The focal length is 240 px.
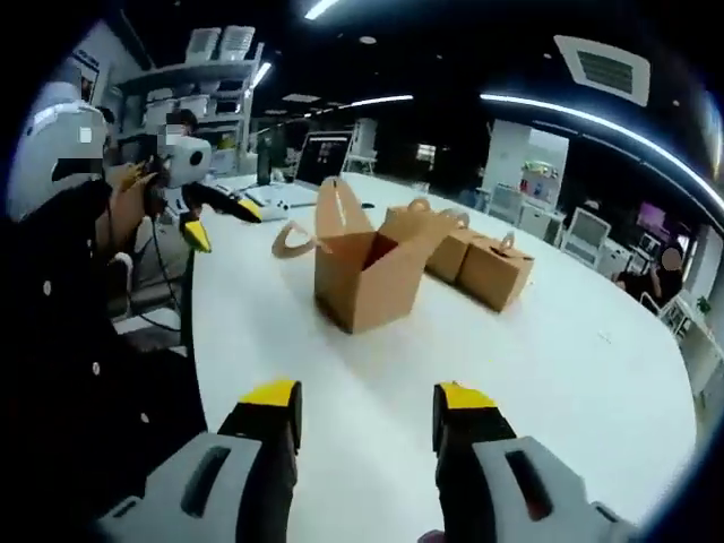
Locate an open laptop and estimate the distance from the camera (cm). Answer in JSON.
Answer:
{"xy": [322, 153], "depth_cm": 82.4}

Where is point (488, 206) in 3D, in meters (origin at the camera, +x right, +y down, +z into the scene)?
(1.693, -0.935, 2.952)

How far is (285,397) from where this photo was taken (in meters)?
0.089

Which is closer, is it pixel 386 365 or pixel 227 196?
pixel 386 365

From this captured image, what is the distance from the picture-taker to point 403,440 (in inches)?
6.24

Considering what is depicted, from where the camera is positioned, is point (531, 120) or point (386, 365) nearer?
point (386, 365)

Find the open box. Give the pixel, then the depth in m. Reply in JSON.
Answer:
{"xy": [364, 274], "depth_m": 0.223}

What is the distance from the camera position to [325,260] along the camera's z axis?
269 mm

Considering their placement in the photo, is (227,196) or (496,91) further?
(496,91)

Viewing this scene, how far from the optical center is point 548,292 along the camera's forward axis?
41.7 cm

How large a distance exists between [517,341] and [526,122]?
197.35 inches

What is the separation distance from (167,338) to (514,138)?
525.1 cm

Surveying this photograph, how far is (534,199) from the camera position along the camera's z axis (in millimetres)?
2899

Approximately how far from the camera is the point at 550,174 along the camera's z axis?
268.5 centimetres

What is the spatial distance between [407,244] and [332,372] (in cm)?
14.4

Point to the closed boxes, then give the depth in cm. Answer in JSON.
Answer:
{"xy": [475, 263], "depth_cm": 35.4}

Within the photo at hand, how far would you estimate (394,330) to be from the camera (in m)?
0.279

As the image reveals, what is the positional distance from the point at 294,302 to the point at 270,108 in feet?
19.823

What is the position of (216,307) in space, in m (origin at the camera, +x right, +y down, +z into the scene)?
(-0.197, 0.045, 0.266)

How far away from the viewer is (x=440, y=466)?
66 mm
